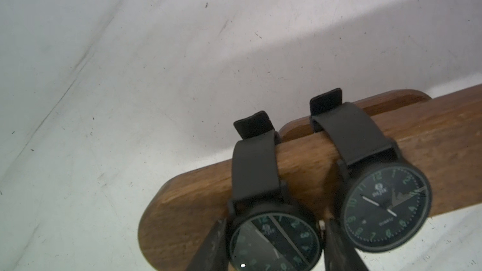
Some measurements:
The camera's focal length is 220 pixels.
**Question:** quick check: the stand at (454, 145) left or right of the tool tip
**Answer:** That's right.

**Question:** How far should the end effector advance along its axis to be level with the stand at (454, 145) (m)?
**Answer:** Still 0.010 meters.

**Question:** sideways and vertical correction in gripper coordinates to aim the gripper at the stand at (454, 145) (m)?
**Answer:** Move 0.074 meters right and 0.035 meters up.

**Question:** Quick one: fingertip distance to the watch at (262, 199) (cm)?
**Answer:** My estimate: 2.1 centimeters.

